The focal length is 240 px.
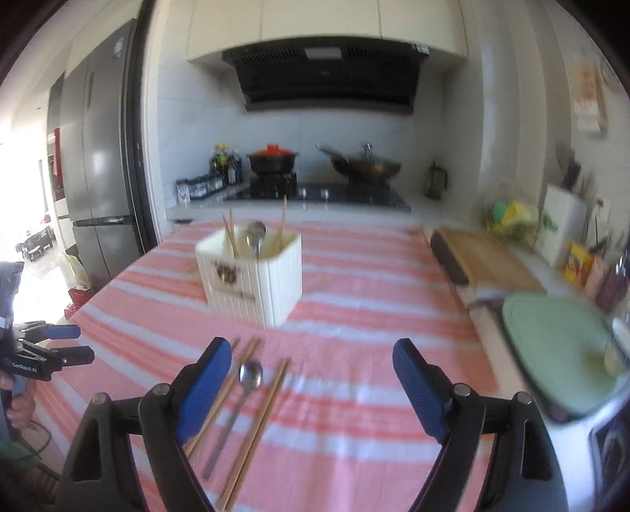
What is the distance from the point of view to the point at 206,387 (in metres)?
0.08

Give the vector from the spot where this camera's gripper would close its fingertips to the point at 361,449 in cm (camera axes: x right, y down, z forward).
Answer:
(5.6, 16.3, 8.5)

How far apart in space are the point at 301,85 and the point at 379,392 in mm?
1249

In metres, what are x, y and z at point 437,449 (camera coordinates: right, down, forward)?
(0.149, 0.209, 0.199)

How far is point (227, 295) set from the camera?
0.39 metres

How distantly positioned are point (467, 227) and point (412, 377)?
2.748 ft

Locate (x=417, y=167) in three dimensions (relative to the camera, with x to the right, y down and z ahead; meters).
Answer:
(0.581, -0.574, 1.141)

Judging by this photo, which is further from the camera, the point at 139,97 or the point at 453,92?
the point at 453,92

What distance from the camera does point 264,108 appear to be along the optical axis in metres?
1.12

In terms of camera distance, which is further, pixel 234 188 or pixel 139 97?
pixel 234 188

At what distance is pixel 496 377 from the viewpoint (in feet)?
0.86

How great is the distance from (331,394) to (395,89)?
4.042ft

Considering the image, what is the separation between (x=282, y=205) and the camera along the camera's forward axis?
0.84 meters

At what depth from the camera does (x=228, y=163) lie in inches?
46.99

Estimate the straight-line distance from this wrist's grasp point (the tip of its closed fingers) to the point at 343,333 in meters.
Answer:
0.26

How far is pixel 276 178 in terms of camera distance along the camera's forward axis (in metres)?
1.03

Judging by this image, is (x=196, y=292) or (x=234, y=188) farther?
(x=234, y=188)

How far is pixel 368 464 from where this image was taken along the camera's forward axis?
19.7cm

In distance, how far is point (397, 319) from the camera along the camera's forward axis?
40.7 cm

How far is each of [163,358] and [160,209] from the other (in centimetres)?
76.9

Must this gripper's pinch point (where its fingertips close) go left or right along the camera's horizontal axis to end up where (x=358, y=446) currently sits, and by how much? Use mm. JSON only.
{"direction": "right", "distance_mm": 52}

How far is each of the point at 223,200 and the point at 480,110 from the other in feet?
3.64

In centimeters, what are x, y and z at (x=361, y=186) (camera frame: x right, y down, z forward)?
(21.3, -35.9, 95.5)

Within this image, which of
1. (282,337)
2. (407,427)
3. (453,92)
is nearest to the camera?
(407,427)

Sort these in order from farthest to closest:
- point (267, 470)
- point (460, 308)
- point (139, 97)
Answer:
point (139, 97), point (460, 308), point (267, 470)

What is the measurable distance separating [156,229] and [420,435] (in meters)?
1.08

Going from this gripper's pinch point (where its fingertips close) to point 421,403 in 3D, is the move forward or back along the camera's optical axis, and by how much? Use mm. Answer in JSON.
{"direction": "back", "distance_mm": 54}
